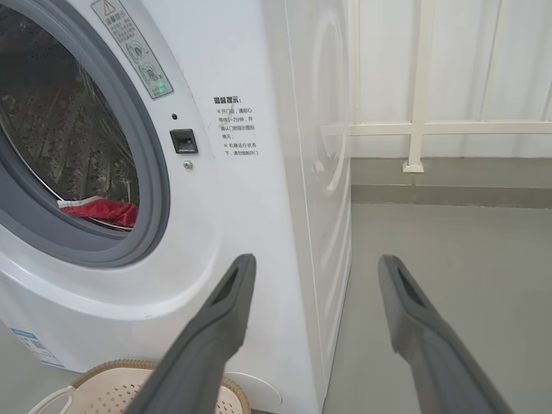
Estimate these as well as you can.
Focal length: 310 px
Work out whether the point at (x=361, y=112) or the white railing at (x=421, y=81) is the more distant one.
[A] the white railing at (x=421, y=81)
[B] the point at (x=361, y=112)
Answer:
B
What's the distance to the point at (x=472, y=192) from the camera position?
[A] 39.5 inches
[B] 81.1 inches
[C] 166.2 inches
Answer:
A
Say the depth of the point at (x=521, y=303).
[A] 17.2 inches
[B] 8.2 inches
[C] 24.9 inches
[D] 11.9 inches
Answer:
C
